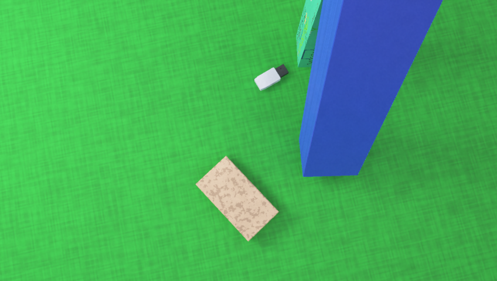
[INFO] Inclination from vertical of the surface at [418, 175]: 90°
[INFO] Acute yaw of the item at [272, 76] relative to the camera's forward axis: 62°
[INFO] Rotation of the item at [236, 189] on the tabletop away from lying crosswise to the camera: 47°
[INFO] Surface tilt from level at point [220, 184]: 0°
